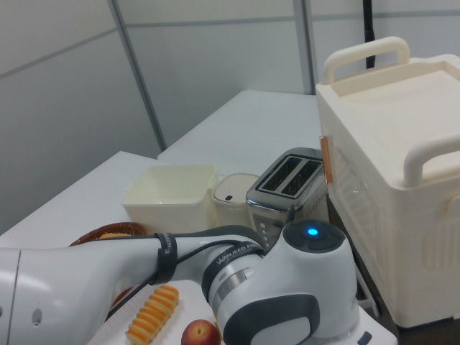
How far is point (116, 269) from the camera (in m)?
0.468
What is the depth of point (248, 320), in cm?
47.0
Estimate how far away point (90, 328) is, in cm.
41.5
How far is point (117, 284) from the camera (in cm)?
47.2
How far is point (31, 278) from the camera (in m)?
0.390
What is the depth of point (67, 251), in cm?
44.0
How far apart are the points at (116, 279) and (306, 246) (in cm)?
20.8
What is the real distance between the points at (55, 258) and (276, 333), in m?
0.244
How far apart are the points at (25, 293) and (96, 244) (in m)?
0.109
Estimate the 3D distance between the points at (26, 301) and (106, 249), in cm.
11.2
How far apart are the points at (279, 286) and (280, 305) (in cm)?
2.0
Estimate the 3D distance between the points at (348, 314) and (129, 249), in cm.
27.3
